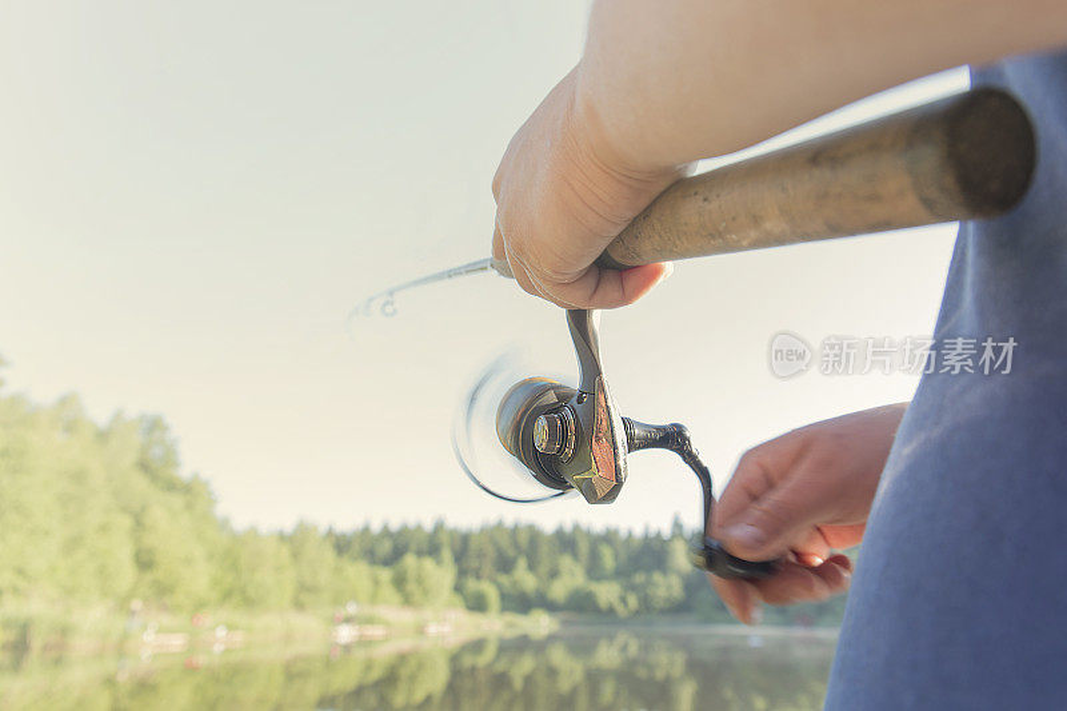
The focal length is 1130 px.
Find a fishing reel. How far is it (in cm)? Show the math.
Position in the image: (587, 440)
Opposite edges: (483, 379), (774, 563)
Size in the image = sqrt((774 - 483)^2 + (563 - 379)^2) = 344 px
Physical size ≈ 15.0 cm
Depth = focal length * physical size / size in the image = 1130 * 15.0 / 344 = 49.3 cm
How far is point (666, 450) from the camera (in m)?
0.501
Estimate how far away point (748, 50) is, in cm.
28.6
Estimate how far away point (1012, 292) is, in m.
0.337
